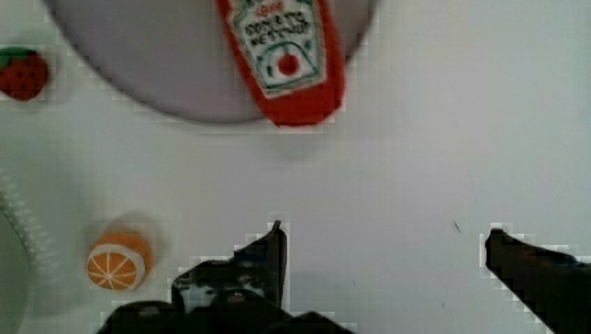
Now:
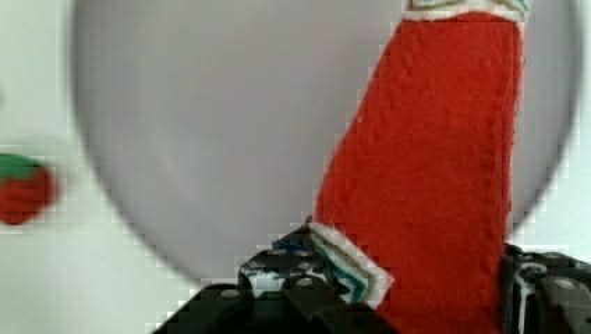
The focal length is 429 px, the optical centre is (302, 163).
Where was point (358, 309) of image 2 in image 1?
on the gripper
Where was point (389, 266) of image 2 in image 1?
out of view
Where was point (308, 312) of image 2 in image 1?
on the gripper
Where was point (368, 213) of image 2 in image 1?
out of view
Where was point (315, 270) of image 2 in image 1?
on the gripper
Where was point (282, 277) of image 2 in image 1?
on the gripper
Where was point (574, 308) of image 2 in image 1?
on the gripper
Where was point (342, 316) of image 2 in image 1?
on the gripper
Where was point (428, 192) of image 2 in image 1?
out of view
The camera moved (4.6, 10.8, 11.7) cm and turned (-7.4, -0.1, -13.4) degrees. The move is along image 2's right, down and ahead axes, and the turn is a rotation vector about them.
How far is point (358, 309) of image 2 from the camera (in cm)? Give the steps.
In image 1: it moves with the camera, so can't triangulate
Estimated depth ≈ 8.9 cm
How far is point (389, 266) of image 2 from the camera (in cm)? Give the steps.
In image 1: out of view, so can't triangulate
Estimated depth ≈ 13.6 cm
